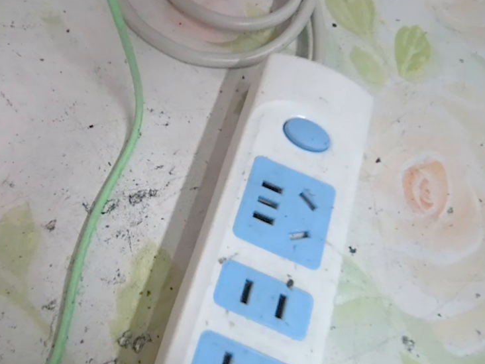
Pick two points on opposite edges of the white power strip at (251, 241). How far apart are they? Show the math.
Real size ≈ 5.2 cm
Edges: (204, 225), (339, 271)
Size in pixels = √((339 − 204)² + (271 − 225)²) = 143 px
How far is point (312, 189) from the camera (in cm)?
17.5
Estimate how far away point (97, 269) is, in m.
0.18
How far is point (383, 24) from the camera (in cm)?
25.5
